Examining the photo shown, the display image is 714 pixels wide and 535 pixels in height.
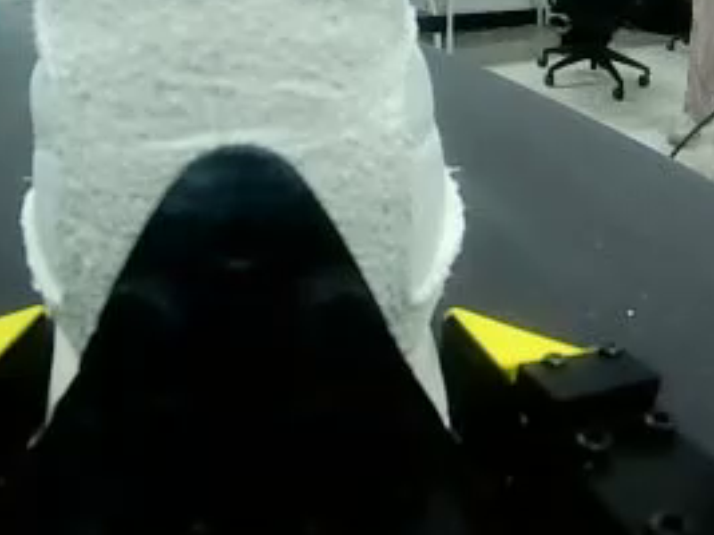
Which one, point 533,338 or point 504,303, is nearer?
point 533,338

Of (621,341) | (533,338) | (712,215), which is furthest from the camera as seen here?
(712,215)

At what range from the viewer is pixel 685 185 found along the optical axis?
0.738ft

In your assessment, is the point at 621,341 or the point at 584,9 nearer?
the point at 621,341

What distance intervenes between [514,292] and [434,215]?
0.086m

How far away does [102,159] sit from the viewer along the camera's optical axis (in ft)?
0.225

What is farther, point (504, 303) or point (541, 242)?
point (541, 242)

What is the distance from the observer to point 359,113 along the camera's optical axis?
7.4 centimetres

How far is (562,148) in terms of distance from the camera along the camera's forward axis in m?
0.257

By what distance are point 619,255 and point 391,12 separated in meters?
0.144

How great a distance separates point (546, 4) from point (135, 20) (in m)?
4.127

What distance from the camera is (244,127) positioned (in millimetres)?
70

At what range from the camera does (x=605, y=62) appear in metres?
2.570

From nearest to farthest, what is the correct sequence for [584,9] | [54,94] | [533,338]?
[54,94] < [533,338] < [584,9]

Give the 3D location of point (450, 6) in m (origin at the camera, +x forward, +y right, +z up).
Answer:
(3.006, 0.594, 1.467)

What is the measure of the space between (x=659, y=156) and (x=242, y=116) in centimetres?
24.6

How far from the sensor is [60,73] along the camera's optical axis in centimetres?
6.5

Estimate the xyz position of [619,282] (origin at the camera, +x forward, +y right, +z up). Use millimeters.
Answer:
(172, 86, -9)

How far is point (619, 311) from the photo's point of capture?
160 mm

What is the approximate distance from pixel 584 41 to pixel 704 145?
95.5 cm

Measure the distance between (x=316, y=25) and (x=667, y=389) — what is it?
0.422ft

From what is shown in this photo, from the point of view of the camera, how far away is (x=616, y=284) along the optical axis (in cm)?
17.0

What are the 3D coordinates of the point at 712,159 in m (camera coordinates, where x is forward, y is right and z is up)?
(1.979, 1.495, 0.324)
